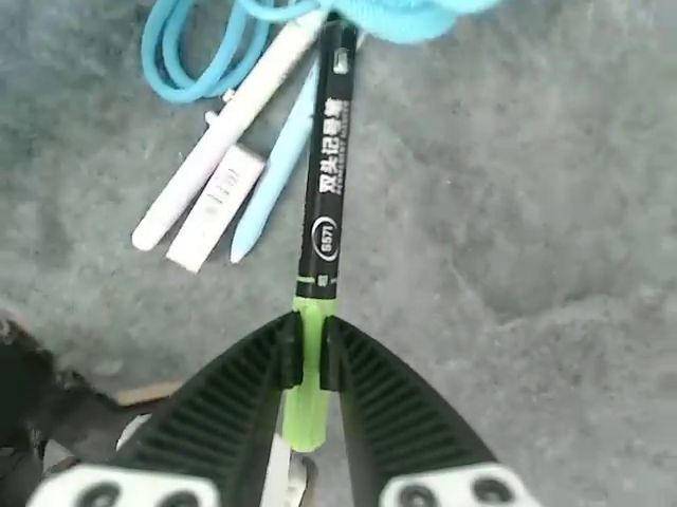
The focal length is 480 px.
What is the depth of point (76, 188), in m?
0.21
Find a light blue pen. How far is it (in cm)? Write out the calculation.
Pixel: (294, 132)
Endpoints: (268, 159), (292, 170)
Apparent size = √((292 − 268)² + (170 − 159)²) = 26 px
Real size ≈ 1.1 cm
Distance = focal length × real size ÷ apparent size = 480 × 1.1 ÷ 26 = 20.3 cm
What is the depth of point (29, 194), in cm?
21.3
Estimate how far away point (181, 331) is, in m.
0.24
